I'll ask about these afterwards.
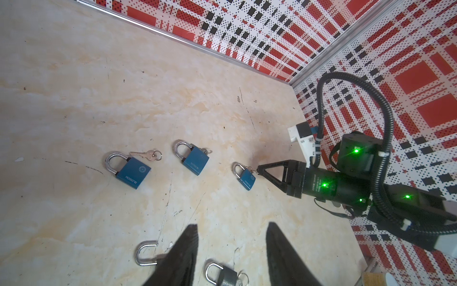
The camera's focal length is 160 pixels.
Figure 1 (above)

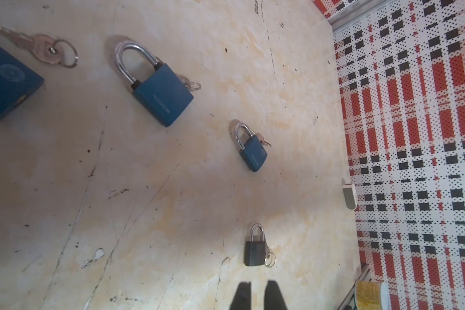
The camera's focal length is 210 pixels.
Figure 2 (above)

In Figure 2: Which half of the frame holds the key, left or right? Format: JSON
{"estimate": "left"}
